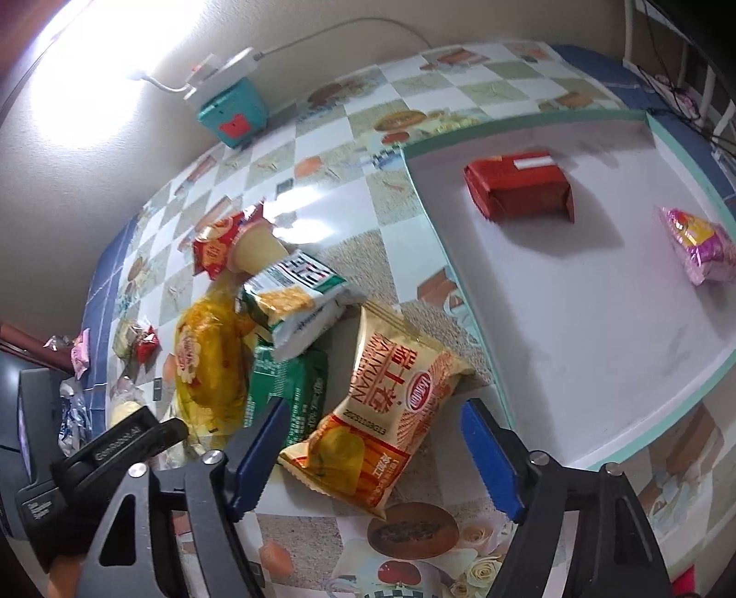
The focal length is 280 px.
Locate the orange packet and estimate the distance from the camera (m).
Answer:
(391, 405), 0.123 m

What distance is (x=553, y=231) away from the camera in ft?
0.50

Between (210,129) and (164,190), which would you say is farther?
(164,190)

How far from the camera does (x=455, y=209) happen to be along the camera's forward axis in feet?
0.58

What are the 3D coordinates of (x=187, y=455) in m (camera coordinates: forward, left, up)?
(0.170, 0.145, -0.103)

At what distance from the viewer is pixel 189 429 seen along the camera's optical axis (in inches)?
6.86

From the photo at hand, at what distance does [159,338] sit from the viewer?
0.25m

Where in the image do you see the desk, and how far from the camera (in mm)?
(321,183), 230 mm

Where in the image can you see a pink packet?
[699, 243]

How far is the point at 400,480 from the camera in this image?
0.464 feet

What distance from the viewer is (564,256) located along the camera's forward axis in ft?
0.48

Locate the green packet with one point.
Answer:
[285, 391]

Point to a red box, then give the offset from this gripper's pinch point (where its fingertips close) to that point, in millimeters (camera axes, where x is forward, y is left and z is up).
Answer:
[520, 191], offset (8, -85, 115)

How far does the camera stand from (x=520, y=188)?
136 millimetres

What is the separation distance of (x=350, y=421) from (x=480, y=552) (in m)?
0.11

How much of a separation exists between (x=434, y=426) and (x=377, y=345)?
57mm

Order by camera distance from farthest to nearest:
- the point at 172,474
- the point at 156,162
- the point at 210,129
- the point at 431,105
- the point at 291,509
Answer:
the point at 156,162 > the point at 210,129 > the point at 431,105 > the point at 291,509 > the point at 172,474

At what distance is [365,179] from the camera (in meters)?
0.21

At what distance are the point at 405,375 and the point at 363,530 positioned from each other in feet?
0.34

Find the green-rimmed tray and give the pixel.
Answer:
(680, 395)

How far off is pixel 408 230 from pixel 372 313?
0.07 m

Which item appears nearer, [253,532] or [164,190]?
[253,532]

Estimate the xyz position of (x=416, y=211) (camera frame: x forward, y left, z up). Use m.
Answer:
(0.190, -0.031, 0.081)
